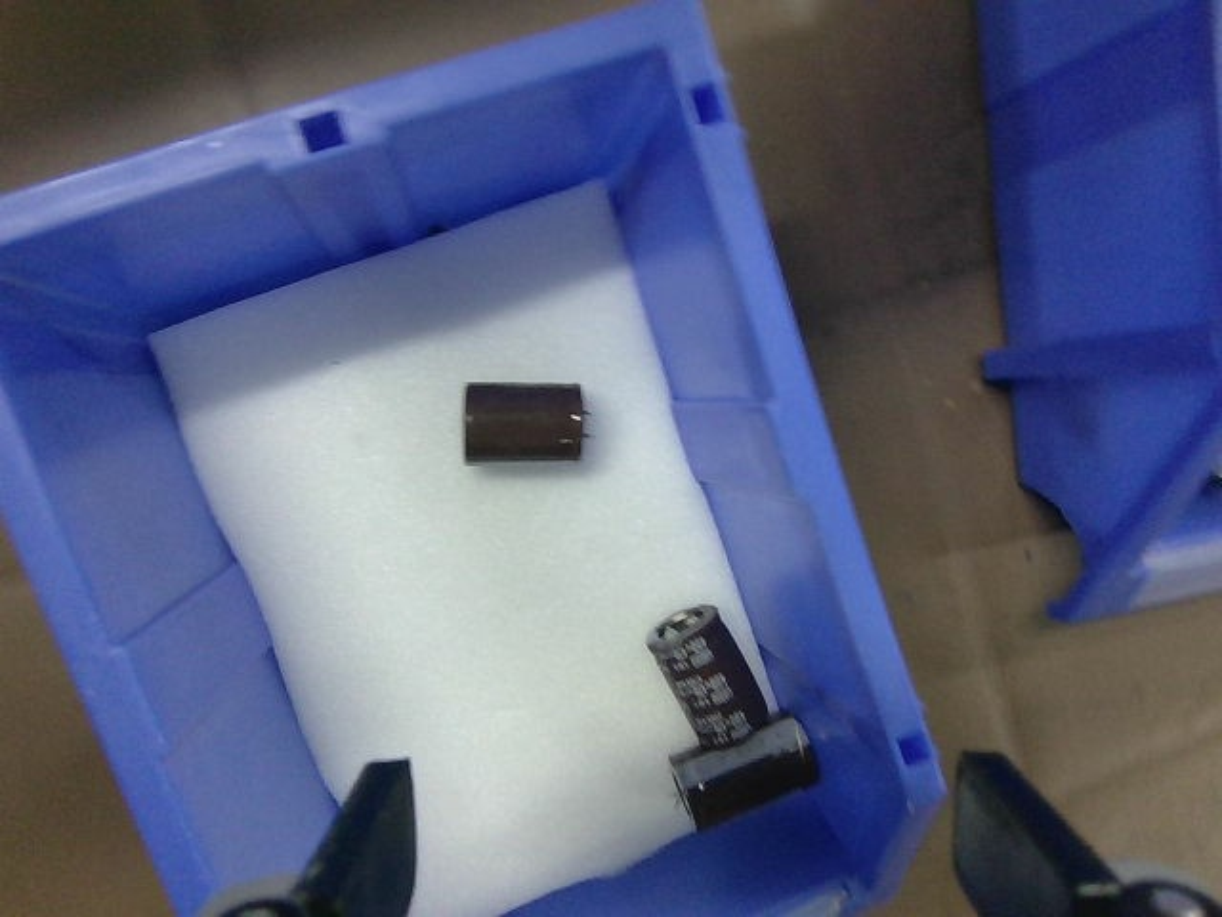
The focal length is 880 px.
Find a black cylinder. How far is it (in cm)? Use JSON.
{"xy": [516, 421], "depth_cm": 31.4}
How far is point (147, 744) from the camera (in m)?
0.237
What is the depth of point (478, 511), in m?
0.345
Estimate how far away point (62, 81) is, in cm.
33.2
